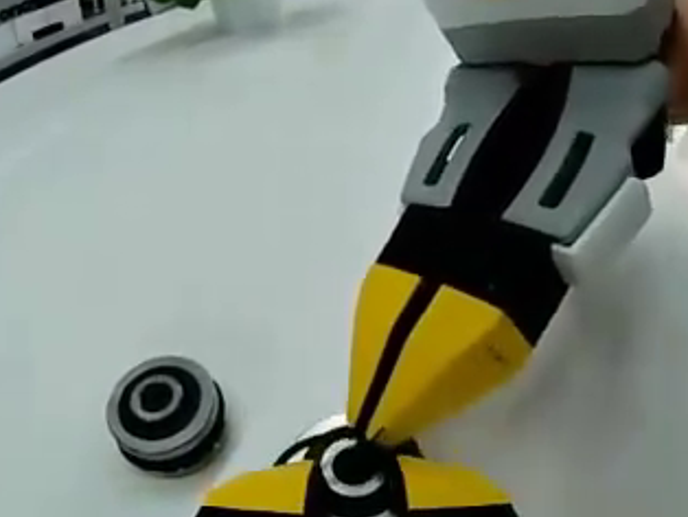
Question: Please tell me the depth of pixel (393, 323) as seen from the camera. Tell me briefly.
Answer: Estimated at 13 cm.

Question: What's the extra depth of pixel (42, 12) beyond pixel (349, 274)? Tell me briefly.
Answer: Pixel (42, 12) is farther by 157 cm.

Question: How far away does pixel (351, 147) sit from the point where this was shot? Tell me briefly.
Answer: Pixel (351, 147) sits about 32 cm away.

Question: Find the real distance, not the image one, between pixel (167, 364) and pixel (623, 309). Tell me briefly.
Answer: About 19 cm, straight-line.

Question: Figure out whether pixel (167, 364) or pixel (478, 334) is nearer the camera. Tell me briefly.
Answer: It looks like pixel (478, 334) is nearer.

Question: How far is pixel (349, 274) away from pixel (393, 323)? Tell me briefly.
Answer: That's roughly 9 cm.

